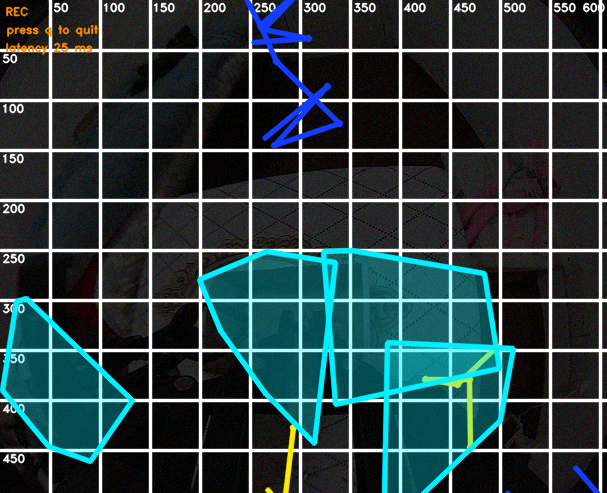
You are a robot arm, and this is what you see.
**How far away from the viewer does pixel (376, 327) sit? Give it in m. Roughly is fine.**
0.27 metres

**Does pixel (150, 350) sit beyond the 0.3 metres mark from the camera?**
No

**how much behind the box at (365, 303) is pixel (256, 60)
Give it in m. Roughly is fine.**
1.31 metres

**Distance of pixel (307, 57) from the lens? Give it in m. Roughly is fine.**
1.52 metres

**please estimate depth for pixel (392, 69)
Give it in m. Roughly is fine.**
1.22 metres

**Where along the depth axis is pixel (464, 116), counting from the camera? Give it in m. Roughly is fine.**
0.79 metres

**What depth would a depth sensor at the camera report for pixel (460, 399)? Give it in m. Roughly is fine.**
0.20 metres

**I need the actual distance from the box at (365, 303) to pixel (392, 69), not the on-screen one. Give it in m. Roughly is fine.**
1.86 metres

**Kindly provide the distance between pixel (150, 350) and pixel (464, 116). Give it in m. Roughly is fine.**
1.39 metres

